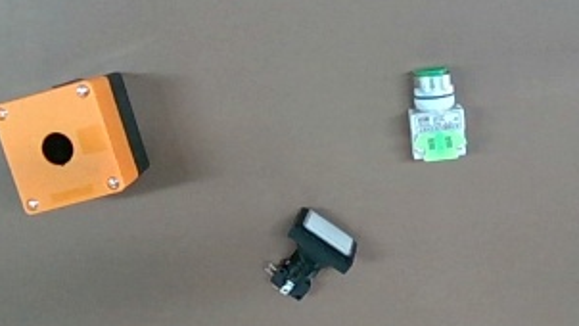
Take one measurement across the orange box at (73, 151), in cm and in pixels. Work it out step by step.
True size ≈ 7.6 cm
Edges: (55, 89), (87, 199)
Size in pixels = √((87 − 55)² + (199 − 89)²) = 115 px
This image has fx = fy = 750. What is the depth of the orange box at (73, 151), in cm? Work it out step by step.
Distance = focal length × true size ÷ size in pixels = 750 × 7.6 ÷ 115 = 49.6 cm
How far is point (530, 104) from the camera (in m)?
0.541
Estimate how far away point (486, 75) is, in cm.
53.9
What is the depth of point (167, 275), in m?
0.569
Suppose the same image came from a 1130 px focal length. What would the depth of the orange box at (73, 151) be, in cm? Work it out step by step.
Distance = focal length × true size ÷ size in pixels = 1130 × 7.6 ÷ 115 = 74.7 cm
